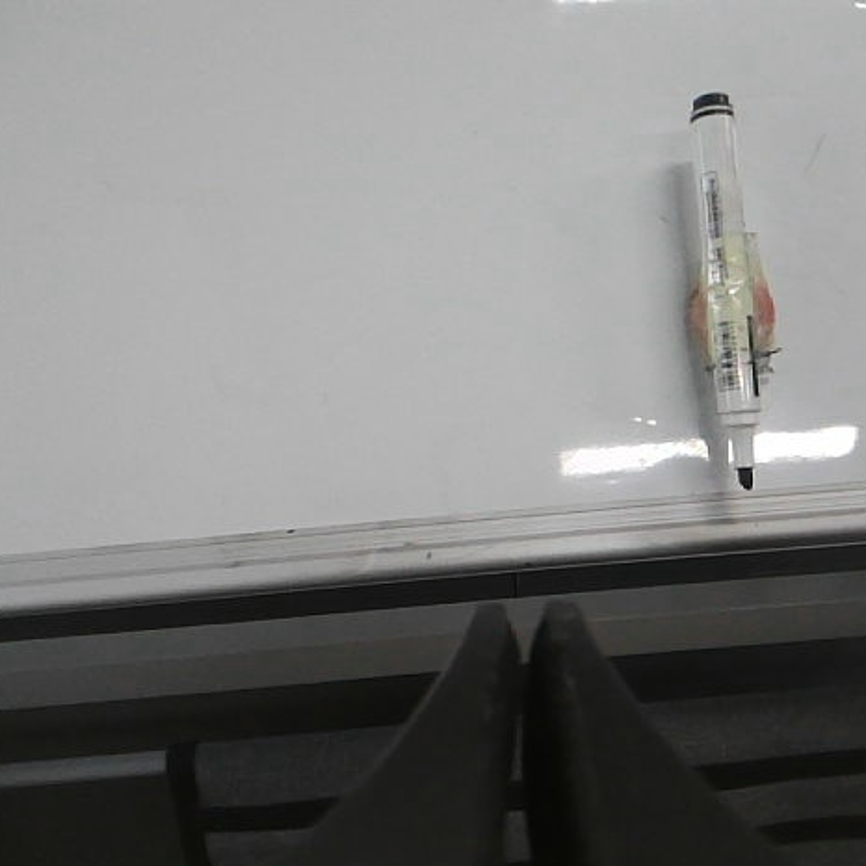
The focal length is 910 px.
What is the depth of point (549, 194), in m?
0.339
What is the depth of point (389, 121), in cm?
34.2
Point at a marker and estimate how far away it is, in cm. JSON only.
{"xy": [727, 274], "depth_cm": 30.8}
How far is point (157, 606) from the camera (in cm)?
31.6
